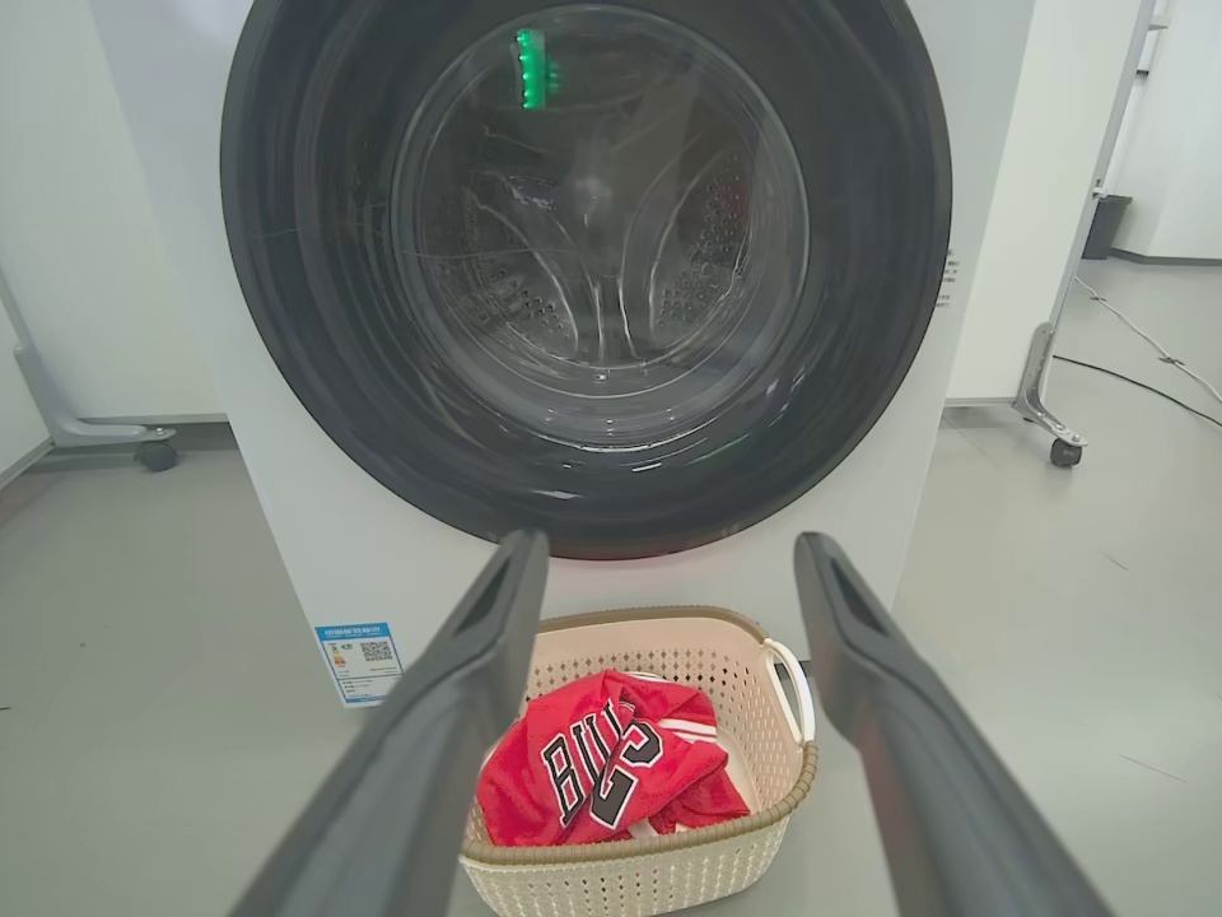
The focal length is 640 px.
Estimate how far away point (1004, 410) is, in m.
1.31
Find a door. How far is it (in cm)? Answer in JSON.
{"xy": [586, 269], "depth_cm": 47.2}
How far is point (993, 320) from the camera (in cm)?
111.2
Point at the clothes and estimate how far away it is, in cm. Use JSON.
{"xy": [598, 764], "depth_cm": 46.2}
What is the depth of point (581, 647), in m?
0.56
